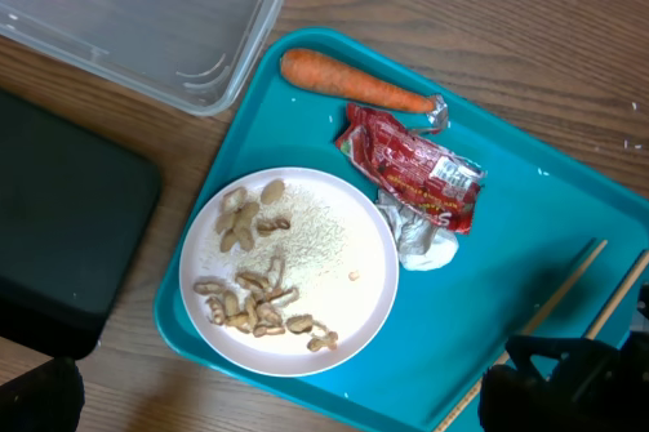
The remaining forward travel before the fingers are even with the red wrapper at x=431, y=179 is 26.2 cm.
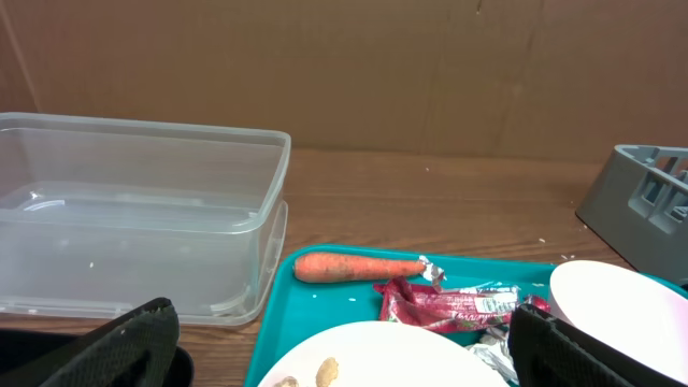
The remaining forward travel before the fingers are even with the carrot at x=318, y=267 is 18.8 cm.
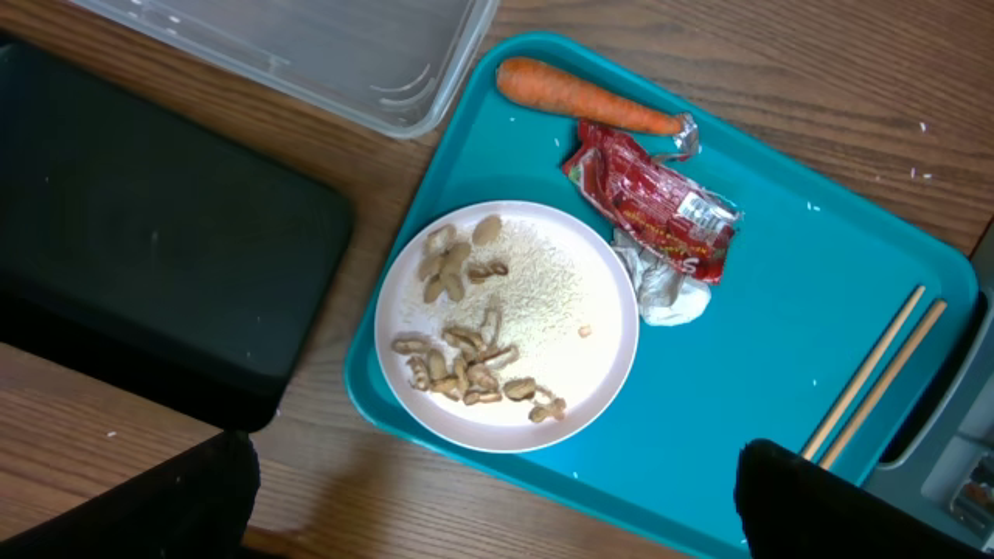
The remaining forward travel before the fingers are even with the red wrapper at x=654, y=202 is 26.4 cm.
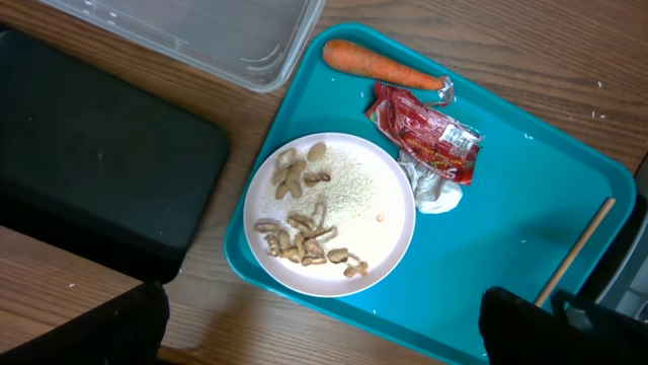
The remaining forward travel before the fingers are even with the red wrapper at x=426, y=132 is 26.5 cm.
